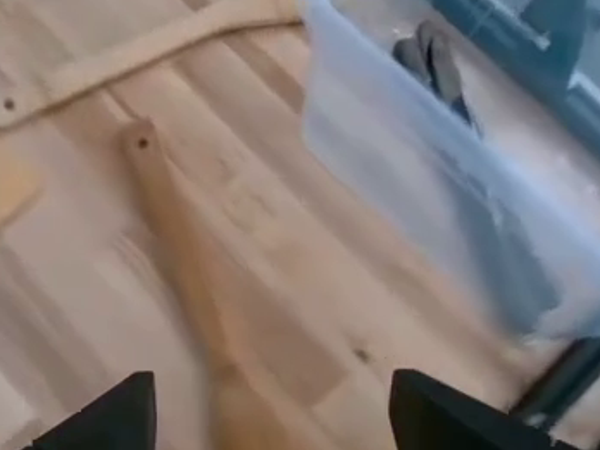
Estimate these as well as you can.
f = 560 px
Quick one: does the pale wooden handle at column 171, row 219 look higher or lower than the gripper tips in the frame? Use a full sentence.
In the frame, the pale wooden handle at column 171, row 219 appears higher than the gripper tips.
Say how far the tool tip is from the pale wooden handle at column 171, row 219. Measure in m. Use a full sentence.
The gap from the gripper tips to the pale wooden handle at column 171, row 219 is around 0.279 meters.
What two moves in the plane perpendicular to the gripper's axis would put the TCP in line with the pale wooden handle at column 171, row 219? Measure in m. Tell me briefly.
You'd move 0.050 meters to the left and 0.029 meters down.
